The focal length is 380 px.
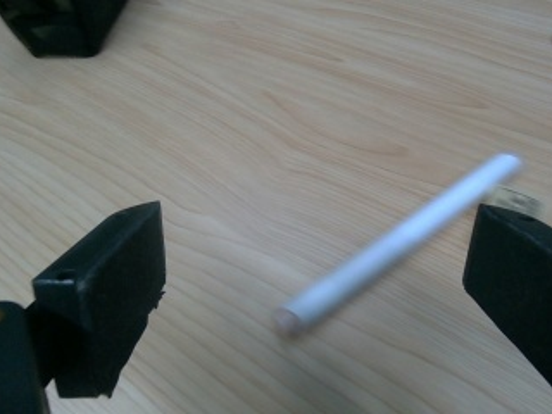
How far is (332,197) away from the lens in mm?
191

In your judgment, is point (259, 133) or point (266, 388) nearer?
point (266, 388)

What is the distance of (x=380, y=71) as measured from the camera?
253 mm

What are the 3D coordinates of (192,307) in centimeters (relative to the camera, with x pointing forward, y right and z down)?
(16.0, -3.6, 4.3)

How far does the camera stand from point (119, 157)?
8.53 inches

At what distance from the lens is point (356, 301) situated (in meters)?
0.16

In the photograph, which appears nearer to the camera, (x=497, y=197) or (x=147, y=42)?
(x=497, y=197)

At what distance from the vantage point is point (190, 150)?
21.7 cm

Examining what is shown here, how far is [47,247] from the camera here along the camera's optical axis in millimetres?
182

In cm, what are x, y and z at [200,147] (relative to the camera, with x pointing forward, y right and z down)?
(21.7, -4.3, -3.5)

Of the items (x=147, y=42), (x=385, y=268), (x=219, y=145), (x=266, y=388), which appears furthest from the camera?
(x=147, y=42)

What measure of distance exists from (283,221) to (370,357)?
7.2cm

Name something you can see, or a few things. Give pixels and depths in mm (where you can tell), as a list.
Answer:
- white pen (401, 242): 162 mm
- black mesh pouch (59, 21)

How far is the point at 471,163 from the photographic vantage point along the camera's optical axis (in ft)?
0.66

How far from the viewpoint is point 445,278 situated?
0.16 meters

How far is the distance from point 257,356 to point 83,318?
0.315 feet

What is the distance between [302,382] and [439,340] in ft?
0.18

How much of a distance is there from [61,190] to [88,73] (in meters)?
0.11
